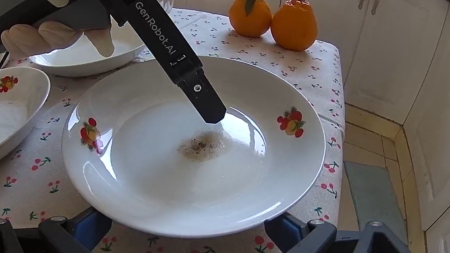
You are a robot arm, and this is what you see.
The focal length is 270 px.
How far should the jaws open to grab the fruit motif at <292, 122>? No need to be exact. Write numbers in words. sixteen millimetres
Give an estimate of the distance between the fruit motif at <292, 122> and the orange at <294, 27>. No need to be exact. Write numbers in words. two hundred eighty-five millimetres
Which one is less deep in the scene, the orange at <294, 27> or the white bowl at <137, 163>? the white bowl
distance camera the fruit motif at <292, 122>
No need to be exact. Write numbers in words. one hundred seventy-nine millimetres
